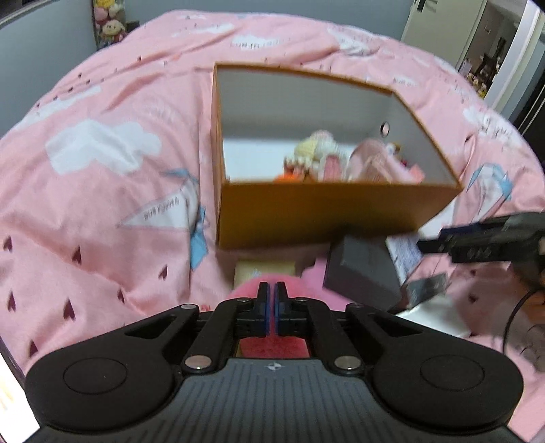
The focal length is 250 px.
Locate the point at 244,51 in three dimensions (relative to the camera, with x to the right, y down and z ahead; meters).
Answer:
(-0.077, -0.460, 0.549)

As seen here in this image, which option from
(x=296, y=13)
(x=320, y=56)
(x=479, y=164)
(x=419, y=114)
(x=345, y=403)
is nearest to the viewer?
(x=345, y=403)

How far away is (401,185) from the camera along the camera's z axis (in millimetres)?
231

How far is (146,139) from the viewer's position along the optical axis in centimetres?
26.1

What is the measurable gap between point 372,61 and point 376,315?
0.905 metres

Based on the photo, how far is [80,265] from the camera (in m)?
0.177

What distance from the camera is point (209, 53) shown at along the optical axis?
1.735ft

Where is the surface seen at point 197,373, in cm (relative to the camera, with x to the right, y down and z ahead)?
(-1.9, 3.7, 5.5)

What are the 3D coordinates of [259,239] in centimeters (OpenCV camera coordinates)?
(-1.5, 1.3, 27.7)

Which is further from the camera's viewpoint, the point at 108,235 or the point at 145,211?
the point at 145,211

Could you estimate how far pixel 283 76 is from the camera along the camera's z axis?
0.315 m

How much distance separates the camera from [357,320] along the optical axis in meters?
0.084

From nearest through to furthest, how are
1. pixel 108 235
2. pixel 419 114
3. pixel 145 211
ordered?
pixel 108 235 < pixel 145 211 < pixel 419 114

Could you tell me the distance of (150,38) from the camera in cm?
57.6

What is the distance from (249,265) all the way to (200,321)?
15.6 cm

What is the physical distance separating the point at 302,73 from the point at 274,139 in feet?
0.380

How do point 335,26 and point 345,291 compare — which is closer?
point 345,291

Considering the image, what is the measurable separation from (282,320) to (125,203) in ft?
0.650

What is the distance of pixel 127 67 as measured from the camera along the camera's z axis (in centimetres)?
45.9

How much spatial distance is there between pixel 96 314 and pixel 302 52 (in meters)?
0.678

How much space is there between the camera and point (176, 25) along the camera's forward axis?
71.0 centimetres

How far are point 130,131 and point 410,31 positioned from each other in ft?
7.684

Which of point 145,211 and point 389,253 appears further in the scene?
point 389,253
